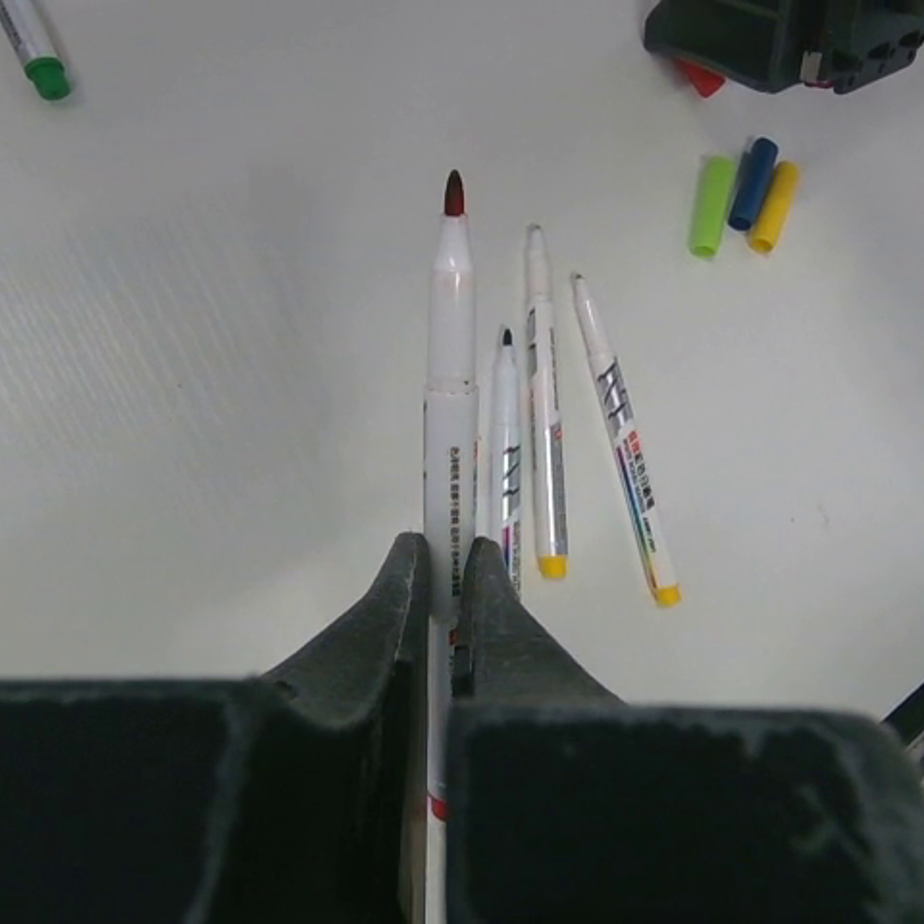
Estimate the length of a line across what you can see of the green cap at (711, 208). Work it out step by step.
Actual size ≈ 4.5 cm
Edges: (702, 257), (722, 157)
Apparent size = √((722 − 702)² + (257 − 157)²) = 102 px
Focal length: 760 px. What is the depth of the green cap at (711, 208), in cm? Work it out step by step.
Depth = focal length × actual size ÷ apparent size = 760 × 4.5 ÷ 102 = 33.5 cm
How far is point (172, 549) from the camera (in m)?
0.222
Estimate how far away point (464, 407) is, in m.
0.132
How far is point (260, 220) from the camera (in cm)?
24.2
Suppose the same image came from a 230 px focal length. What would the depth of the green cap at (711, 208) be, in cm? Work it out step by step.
Depth = focal length × actual size ÷ apparent size = 230 × 4.5 ÷ 102 = 10.1 cm
